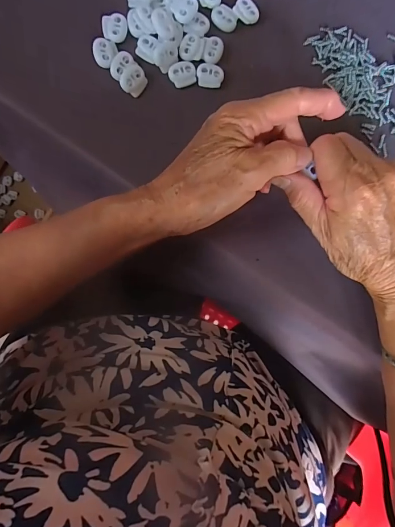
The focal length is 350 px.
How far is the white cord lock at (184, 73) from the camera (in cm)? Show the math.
Edges: (167, 75), (196, 75)
True size: about 2.3 cm
Size in pixels = 196 - 167 = 29 px
Depth = focal length * true size / size in pixels = 350 * 2.3 / 29 = 27.8 cm
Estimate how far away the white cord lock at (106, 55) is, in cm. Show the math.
Edges: (104, 38), (104, 69)
True size: about 2.4 cm
Size in pixels = 69 - 38 = 31 px
Depth = focal length * true size / size in pixels = 350 * 2.4 / 31 = 27.1 cm
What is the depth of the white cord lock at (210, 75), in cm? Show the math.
Edges: (196, 75), (224, 75)
True size: about 2.3 cm
Size in pixels = 224 - 196 = 28 px
Depth = focal length * true size / size in pixels = 350 * 2.3 / 28 = 28.7 cm
